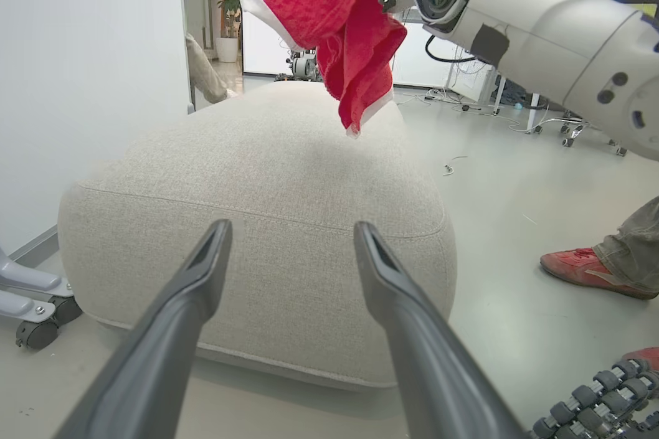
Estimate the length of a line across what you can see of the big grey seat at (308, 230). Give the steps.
True span ~ 48.5 cm
Opposite edges: (84, 179), (455, 265)
Span in the image = sqrt((455 - 84)**2 + (265 - 179)**2) = 381 px
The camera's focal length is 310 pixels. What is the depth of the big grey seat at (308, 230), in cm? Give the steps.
Distance = focal length * true span / span in the image = 310 * 48.5 / 381 = 39.5 cm
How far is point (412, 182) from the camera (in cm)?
40.6
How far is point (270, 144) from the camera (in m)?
0.467
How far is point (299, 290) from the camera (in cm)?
35.0
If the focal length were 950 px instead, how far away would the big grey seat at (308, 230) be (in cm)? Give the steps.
Distance = focal length * true span / span in the image = 950 * 48.5 / 381 = 120.9 cm
